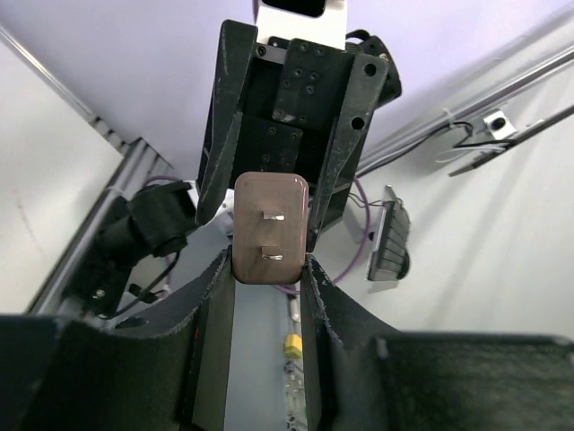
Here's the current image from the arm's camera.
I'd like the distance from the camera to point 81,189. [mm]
515

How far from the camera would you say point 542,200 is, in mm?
701

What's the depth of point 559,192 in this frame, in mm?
690

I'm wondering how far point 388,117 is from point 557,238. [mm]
414

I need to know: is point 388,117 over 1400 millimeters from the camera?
no

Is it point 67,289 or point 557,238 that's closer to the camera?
point 67,289

